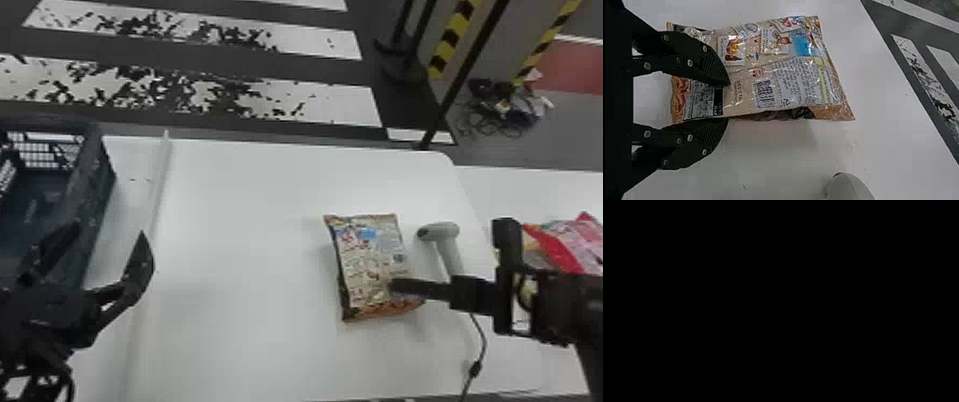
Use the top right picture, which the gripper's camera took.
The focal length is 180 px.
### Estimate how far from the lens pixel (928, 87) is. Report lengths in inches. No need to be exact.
Depth: 80 inches.

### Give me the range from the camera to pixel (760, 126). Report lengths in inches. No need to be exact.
Roughly 9 inches from the viewpoint.

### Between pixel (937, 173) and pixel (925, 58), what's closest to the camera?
Pixel (937, 173) is closer to the camera.

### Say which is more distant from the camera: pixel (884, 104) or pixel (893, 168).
My answer is pixel (884, 104).

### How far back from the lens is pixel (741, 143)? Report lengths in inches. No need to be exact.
About 8 inches.

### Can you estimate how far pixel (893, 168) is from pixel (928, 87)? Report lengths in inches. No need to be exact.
Close to 90 inches.

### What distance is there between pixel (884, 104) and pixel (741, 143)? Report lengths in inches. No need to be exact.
~11 inches

